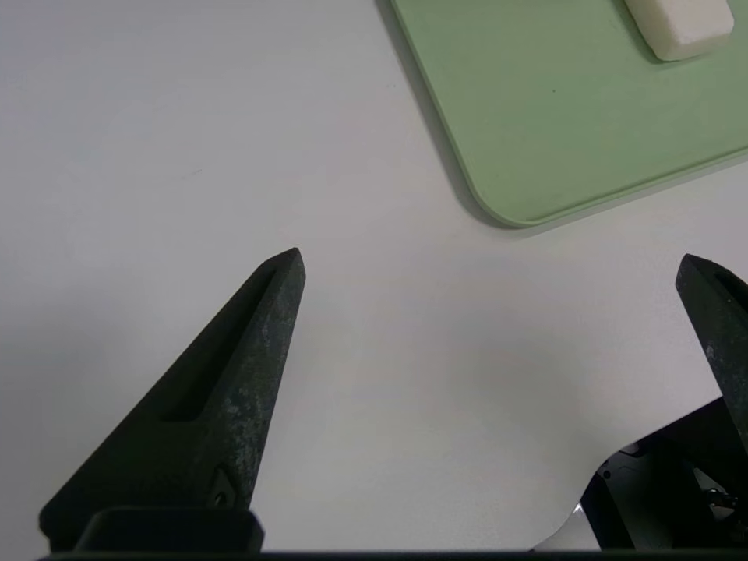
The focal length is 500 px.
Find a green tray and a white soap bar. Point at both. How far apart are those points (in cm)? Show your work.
Green tray: pixel (584, 121), depth ≈ 34.1 cm
White soap bar: pixel (685, 26), depth ≈ 34.5 cm
Difference across the image ≈ 9.9 cm
Depth difference = 34.5 - 34.1 = 0.4 cm
Distance = √(difference across the image² + depth difference²) = √(9.9² + 0.4²) = 9.9 cm
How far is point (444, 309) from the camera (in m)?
0.29
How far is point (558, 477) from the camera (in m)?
0.29
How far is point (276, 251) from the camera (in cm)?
27.9
